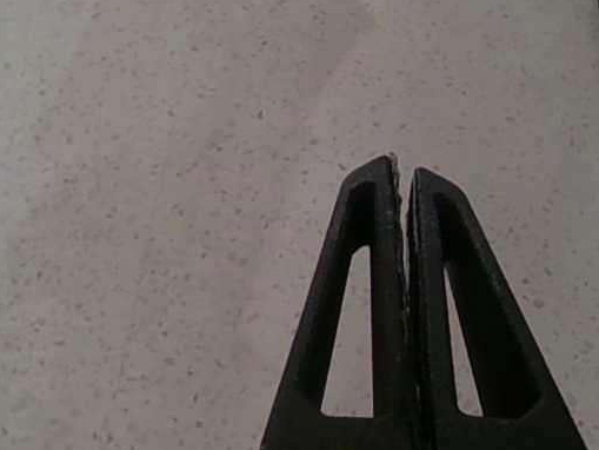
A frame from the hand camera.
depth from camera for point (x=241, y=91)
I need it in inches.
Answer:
about 13.7 in
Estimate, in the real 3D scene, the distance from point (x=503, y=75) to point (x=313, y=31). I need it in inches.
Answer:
about 3.7 in
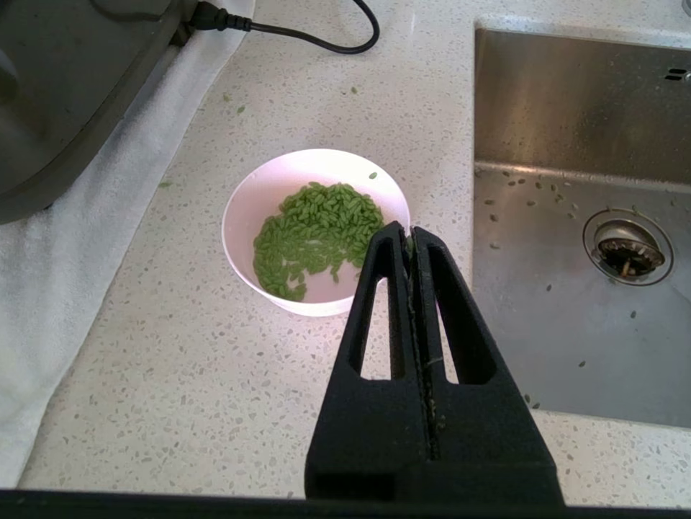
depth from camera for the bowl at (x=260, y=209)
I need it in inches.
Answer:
about 13.0 in
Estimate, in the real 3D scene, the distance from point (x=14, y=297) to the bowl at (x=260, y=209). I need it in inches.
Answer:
about 6.9 in
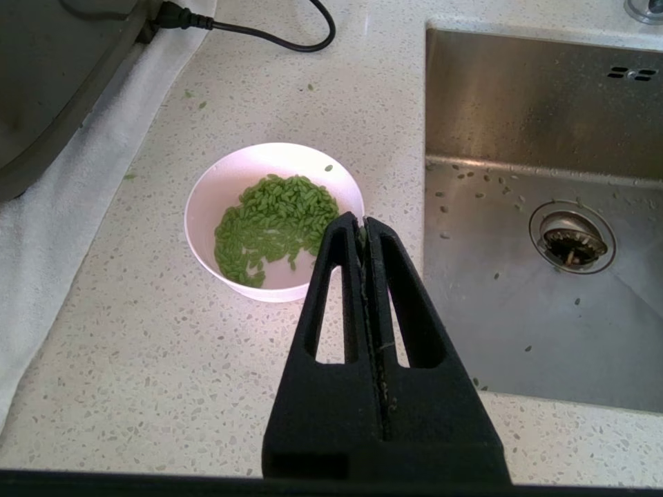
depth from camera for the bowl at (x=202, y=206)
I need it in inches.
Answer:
about 12.3 in
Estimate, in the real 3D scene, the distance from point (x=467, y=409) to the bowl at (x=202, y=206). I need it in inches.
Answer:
about 10.7 in
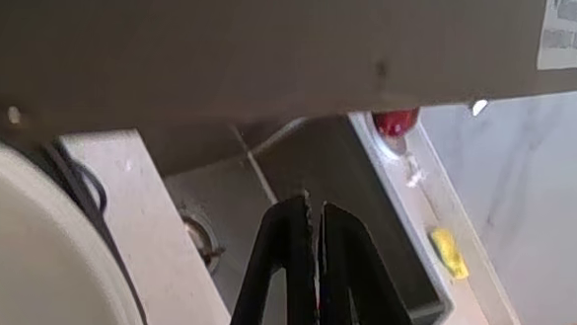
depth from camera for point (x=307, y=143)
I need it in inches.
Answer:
about 42.8 in
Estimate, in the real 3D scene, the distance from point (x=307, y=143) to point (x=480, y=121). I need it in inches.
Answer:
about 11.3 in
